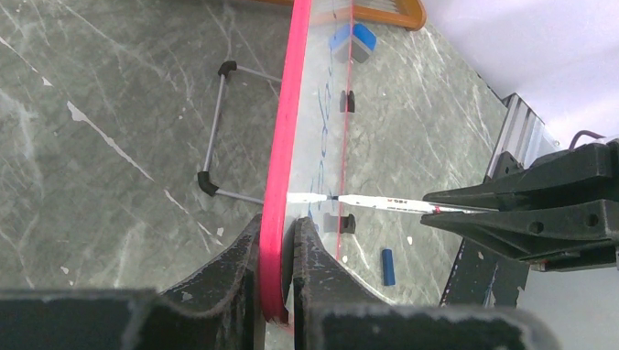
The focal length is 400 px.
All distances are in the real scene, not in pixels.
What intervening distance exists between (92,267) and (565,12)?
787 millimetres

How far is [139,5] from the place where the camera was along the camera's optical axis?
1.353 ft

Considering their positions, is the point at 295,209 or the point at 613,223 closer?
the point at 295,209

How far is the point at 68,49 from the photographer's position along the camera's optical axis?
35.3cm

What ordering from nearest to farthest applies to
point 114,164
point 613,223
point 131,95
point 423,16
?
point 613,223 < point 114,164 < point 131,95 < point 423,16

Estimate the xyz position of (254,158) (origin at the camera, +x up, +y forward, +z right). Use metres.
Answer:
(0.018, 0.415, -0.058)

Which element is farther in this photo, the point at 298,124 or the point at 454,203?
the point at 454,203

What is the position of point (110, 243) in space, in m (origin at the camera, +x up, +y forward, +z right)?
(-0.055, 0.311, -0.160)

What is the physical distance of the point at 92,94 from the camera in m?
0.349

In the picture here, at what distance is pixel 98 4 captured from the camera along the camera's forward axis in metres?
0.387

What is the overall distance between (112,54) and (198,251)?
207mm

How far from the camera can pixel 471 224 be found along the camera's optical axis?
28.7cm

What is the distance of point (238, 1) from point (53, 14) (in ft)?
0.694

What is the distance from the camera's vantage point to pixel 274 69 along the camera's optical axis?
48.1 centimetres

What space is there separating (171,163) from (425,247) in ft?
1.061

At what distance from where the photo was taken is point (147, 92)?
1.242ft

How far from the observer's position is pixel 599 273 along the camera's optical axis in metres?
0.710

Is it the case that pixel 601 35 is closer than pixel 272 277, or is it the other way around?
pixel 272 277

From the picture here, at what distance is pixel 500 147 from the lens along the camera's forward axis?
0.692 metres

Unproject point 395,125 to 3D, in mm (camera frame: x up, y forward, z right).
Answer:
(69, 563, 121)

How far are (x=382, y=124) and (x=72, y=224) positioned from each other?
1.293 ft

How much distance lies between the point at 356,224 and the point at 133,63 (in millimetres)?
291

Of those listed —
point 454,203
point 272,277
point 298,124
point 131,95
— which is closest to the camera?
point 272,277
